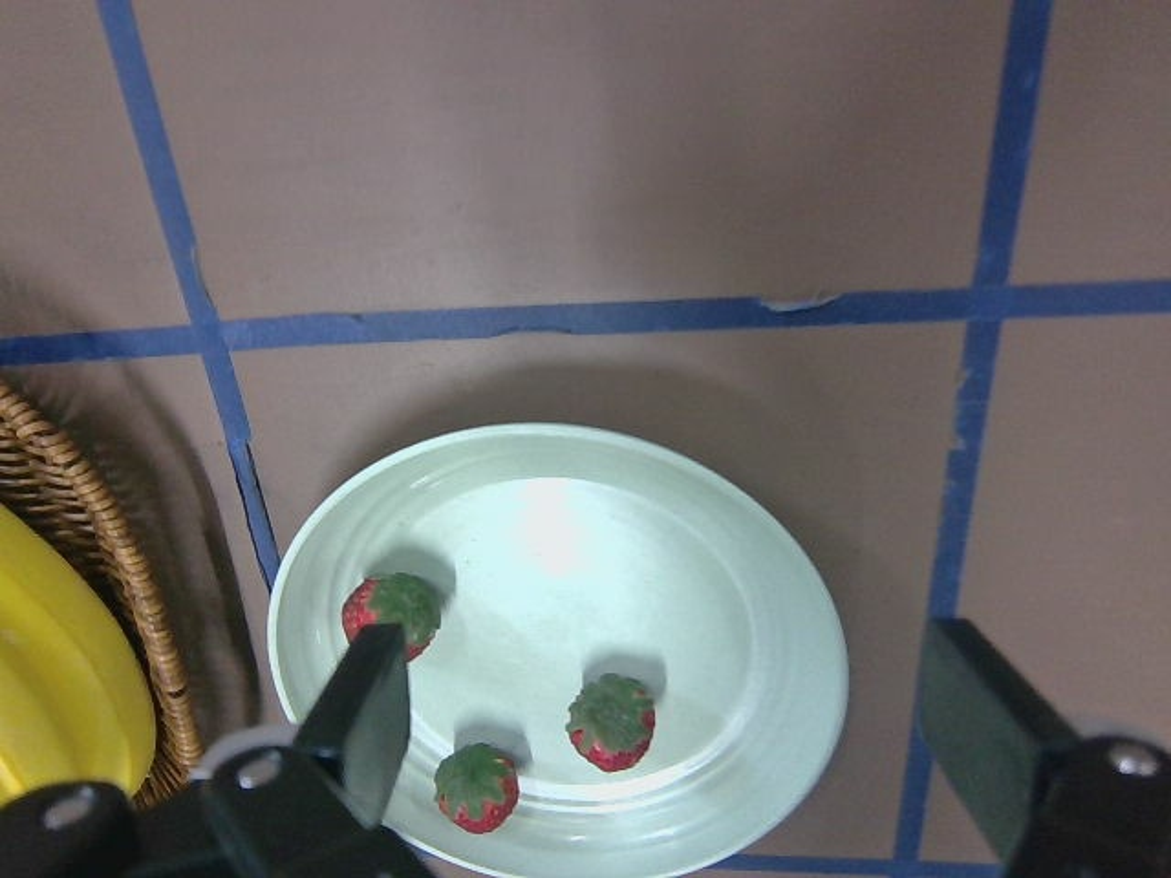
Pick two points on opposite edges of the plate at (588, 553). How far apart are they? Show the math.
Real span ≈ 19.2 cm
Edges: (269, 651), (844, 651)
Apparent span = 844 - 269 = 575 px
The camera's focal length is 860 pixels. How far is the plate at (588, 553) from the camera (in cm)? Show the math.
Depth = focal length · real span / apparent span = 860 · 19.2 / 575 = 28.7 cm
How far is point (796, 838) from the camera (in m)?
0.344
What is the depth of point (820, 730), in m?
0.292
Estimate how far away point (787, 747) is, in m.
0.301
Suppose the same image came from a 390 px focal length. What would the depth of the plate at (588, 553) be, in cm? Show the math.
Depth = focal length · real span / apparent span = 390 · 19.2 / 575 = 13.0 cm
